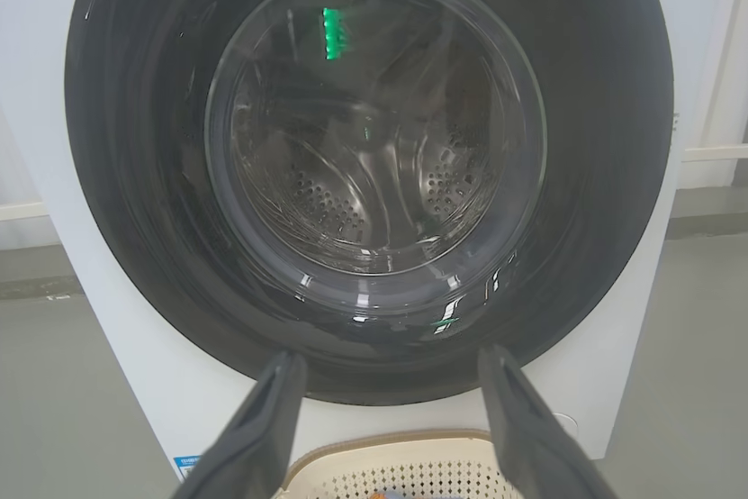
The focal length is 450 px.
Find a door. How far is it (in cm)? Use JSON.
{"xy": [144, 235], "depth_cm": 37.0}
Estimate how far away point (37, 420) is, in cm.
75.3
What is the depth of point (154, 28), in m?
0.30
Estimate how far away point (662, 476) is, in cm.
60.5
